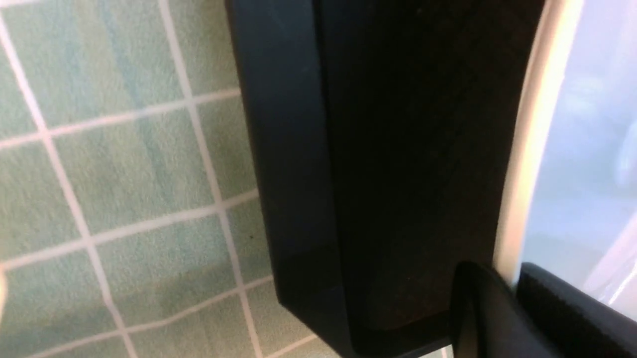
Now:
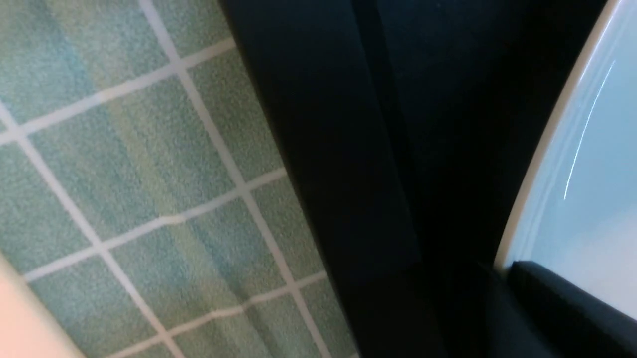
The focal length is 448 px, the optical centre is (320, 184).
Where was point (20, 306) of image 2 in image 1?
out of view
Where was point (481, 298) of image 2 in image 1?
on the gripper
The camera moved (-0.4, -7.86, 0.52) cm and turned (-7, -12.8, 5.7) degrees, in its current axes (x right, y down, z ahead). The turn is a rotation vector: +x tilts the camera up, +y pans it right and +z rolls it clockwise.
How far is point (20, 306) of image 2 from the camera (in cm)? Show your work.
Same point in image 1: out of view, so can't triangulate
Depth ≈ 13.6 cm
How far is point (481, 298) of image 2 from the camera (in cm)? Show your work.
Same point in image 1: it moves with the camera, so can't triangulate
Depth ≈ 9.7 cm
